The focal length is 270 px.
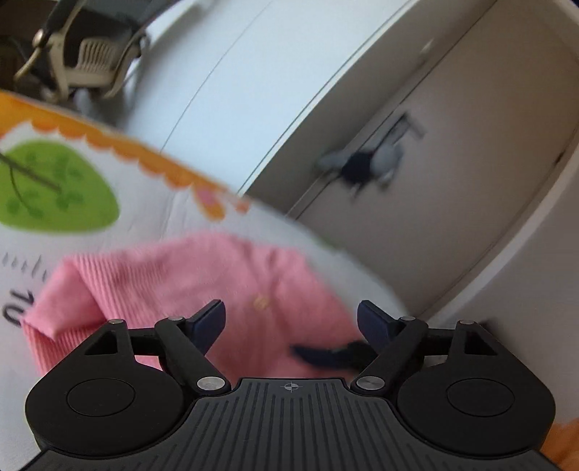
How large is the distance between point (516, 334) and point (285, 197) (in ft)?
3.917

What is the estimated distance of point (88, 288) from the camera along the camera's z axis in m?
0.131

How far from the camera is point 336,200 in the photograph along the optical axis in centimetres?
121.4

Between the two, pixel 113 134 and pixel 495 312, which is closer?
pixel 113 134

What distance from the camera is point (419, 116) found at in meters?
1.018

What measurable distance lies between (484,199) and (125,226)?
1.273m

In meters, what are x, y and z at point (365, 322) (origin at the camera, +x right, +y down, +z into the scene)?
(0.035, 0.039, 0.126)

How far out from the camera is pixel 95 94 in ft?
2.369

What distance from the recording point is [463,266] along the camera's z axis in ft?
3.553

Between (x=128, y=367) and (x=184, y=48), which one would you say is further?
(x=184, y=48)

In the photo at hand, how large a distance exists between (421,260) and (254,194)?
0.793 metres

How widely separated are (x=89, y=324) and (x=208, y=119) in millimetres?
825

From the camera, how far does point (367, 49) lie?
1.942 ft

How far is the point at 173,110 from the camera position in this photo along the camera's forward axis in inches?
33.19

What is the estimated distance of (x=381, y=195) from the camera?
1143 millimetres

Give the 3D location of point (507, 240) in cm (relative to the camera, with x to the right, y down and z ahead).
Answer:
(98.6, -1.4, 98.8)

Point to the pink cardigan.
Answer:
(181, 275)

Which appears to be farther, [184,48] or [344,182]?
[344,182]
